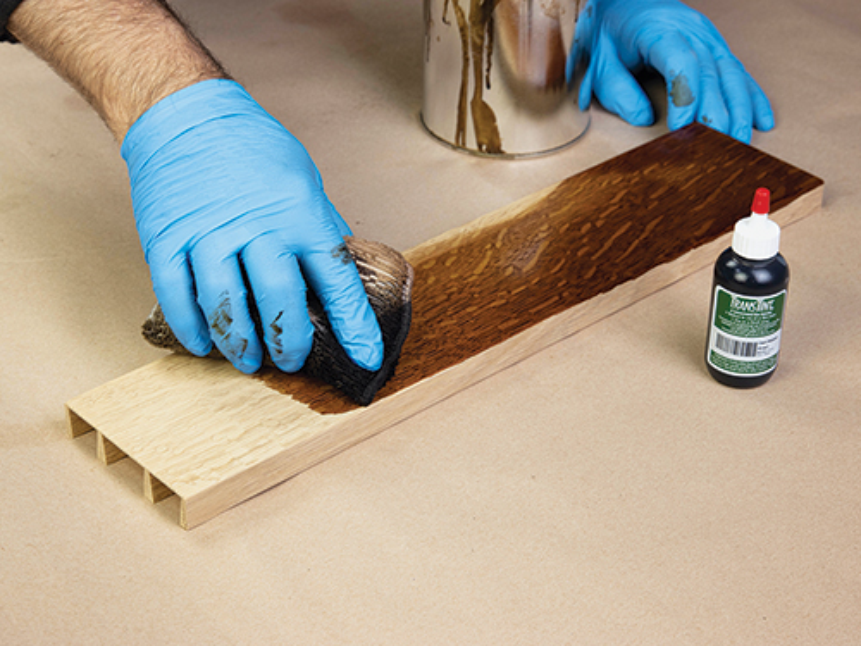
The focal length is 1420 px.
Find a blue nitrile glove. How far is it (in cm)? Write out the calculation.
Position in the image: (240, 228)
Edges: (161, 100), (371, 369)
Size in the image = √((371 - 161)² + (369 - 100)²) = 341 px
Actual size ≈ 15.7 cm
Distance = focal length × actual size / size in the image = 1420 × 15.7 / 341 = 65.4 cm
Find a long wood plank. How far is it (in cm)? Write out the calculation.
Position in the image: (455, 317)
Edges: (104, 457), (796, 167)
Size in the image = √((796 - 104)² + (457 - 167)²) = 750 px
Actual size ≈ 38.4 cm
Distance = focal length × actual size / size in the image = 1420 × 38.4 / 750 = 72.7 cm
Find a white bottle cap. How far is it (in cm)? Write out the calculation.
Position in the image: (756, 231)
Edges: (753, 259), (763, 188)
Size in the image = √((763 - 753)² + (259 - 188)²) = 72 px
Actual size ≈ 3.2 cm
Distance = focal length × actual size / size in the image = 1420 × 3.2 / 72 = 63.1 cm
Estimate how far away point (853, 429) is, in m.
0.67
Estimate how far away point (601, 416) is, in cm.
68.0
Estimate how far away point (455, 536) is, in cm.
62.3
